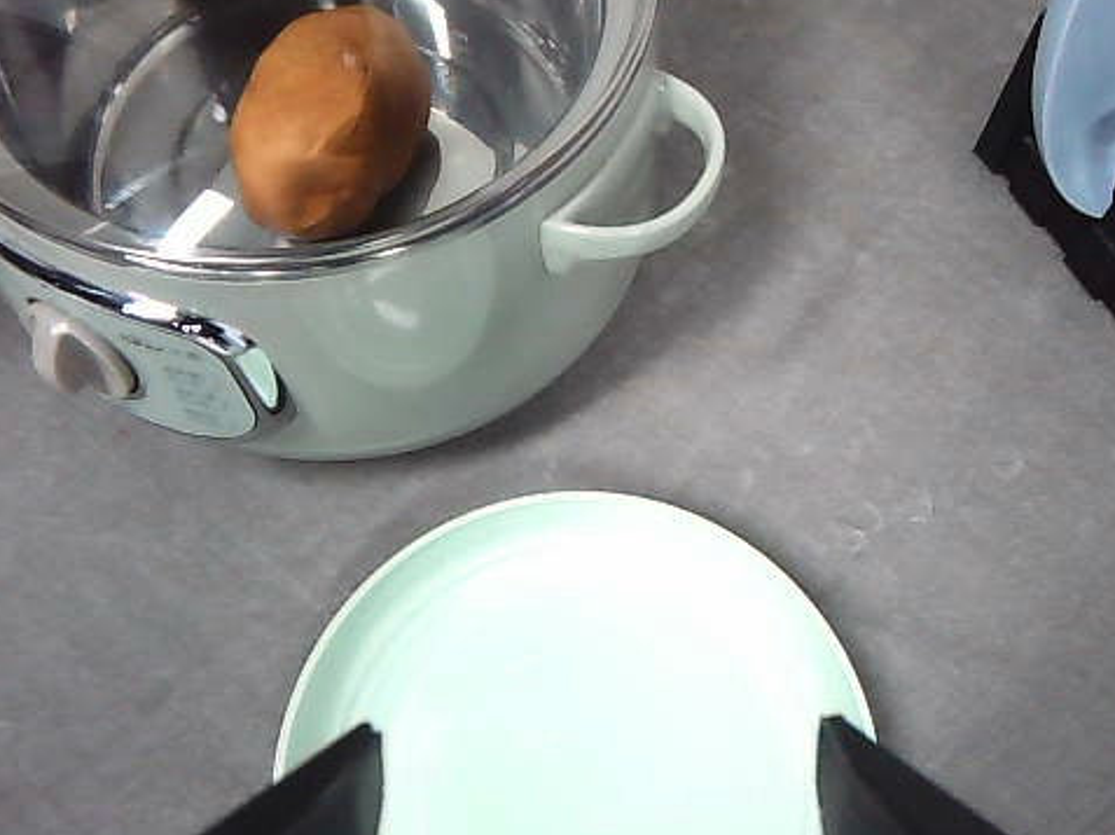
Input: open gripper how much for the potato? [millimetres] A rough figure will do.
Output: 67
